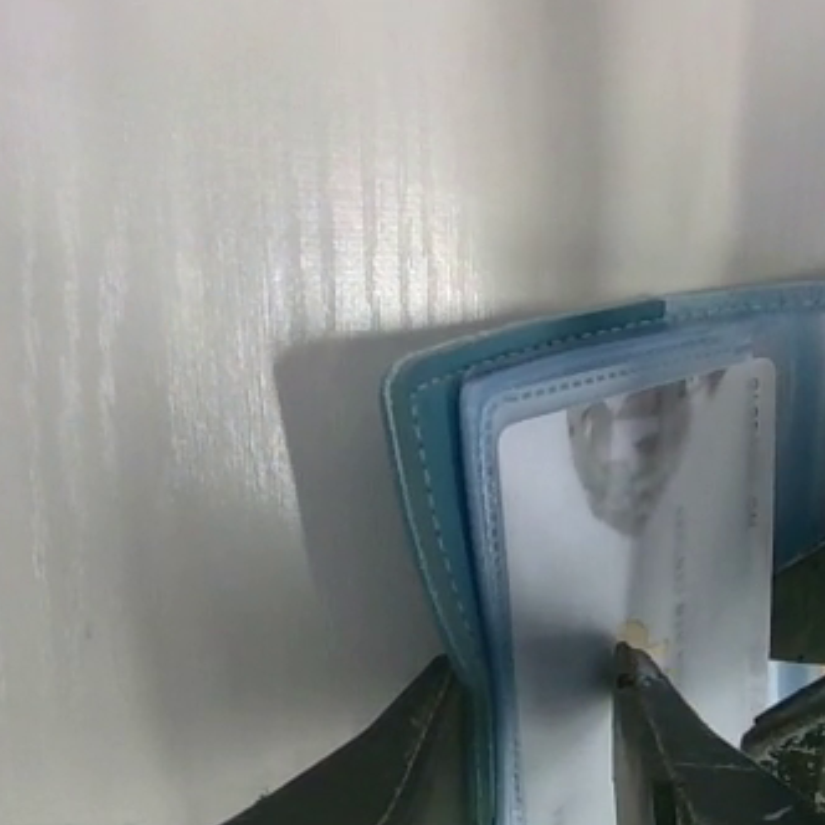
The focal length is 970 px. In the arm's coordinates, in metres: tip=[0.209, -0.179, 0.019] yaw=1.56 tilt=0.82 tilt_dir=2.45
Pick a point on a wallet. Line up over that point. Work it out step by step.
Wallet: pixel (612, 473)
Going straight down, the gripper lands at: (540, 675)
Offset right in the image: about 0.008 m
Offset up in the image: about 0.032 m
Image right, in the arm's axes = (cos(yaw), sin(yaw)) = (cos(1.56), sin(1.56)) = (0.011, 1.000)
Image up, in the arm's axes = (-sin(yaw), cos(yaw)) = (-1.000, 0.011)
Move = offset right * image right + offset up * image up = 0.008 * (0.011, 1.000) + 0.032 * (-1.000, 0.011) = (-0.032, 0.008) m
Goal = tip + move = (0.209, -0.179) + (-0.032, 0.008) = (0.177, -0.171) m
Distance to move = sqrt((-0.032)^2 + 0.008^2) = 0.033 m
Lined up already (within 0.02 m)? 0.033 >= 0.02, so no
